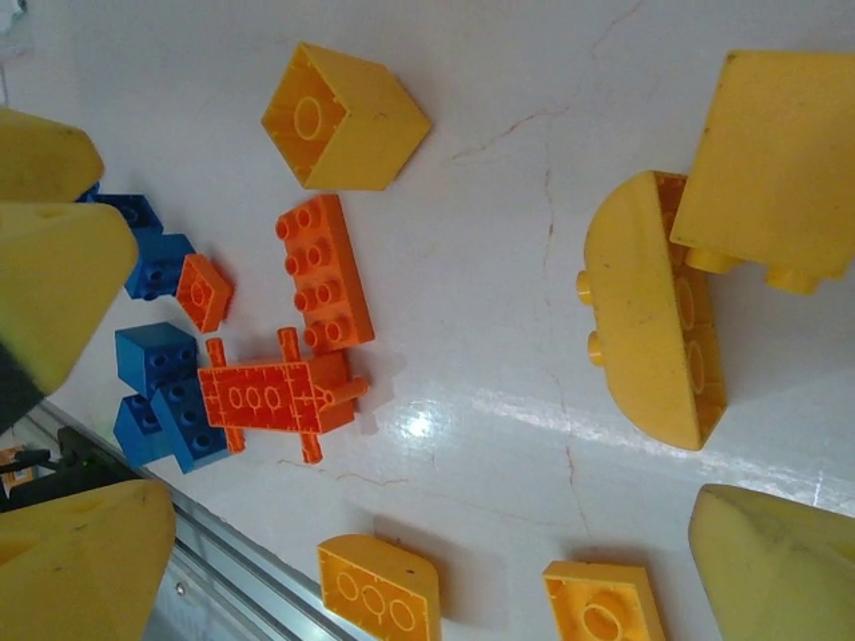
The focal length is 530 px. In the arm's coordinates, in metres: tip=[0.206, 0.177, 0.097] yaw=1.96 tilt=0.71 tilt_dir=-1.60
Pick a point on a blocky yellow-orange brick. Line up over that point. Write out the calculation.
Blocky yellow-orange brick: pixel (782, 160)
Spot straight below the gripper: (607, 386)
Gap right in the image: about 0.042 m
Gap up in the image: about 0.062 m
Image right, in the arm's axes = (cos(yaw), sin(yaw)) = (cos(1.96), sin(1.96)) = (-0.379, 0.925)
Image up, in the arm's axes = (-sin(yaw), cos(yaw)) = (-0.925, -0.379)
Move = gap right * image right + gap up * image up = 0.042 * (-0.379, 0.925) + 0.062 * (-0.925, -0.379) = (-0.073, 0.015) m
Goal = tip + move = (0.206, 0.177) + (-0.073, 0.015) = (0.133, 0.192) m
Distance to move = sqrt((-0.073)^2 + 0.015^2) = 0.075 m
Lined up already (within 0.02 m)? 0.075 >= 0.02, so no
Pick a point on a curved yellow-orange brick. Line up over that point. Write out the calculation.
Curved yellow-orange brick: pixel (661, 314)
Spot straight below the gripper: (607, 386)
Gap right in the image: about 0.022 m
Gap up in the image: about 0.030 m
Image right, in the arm's axes = (cos(yaw), sin(yaw)) = (cos(1.96), sin(1.96)) = (-0.379, 0.925)
Image up, in the arm's axes = (-sin(yaw), cos(yaw)) = (-0.925, -0.379)
Move = gap right * image right + gap up * image up = 0.022 * (-0.379, 0.925) + 0.030 * (-0.925, -0.379) = (-0.036, 0.009) m
Goal = tip + move = (0.206, 0.177) + (-0.036, 0.009) = (0.170, 0.186) m
Distance to move = sqrt((-0.036)^2 + 0.009^2) = 0.037 m
Lined up already (within 0.02 m)? 0.037 >= 0.02, so no
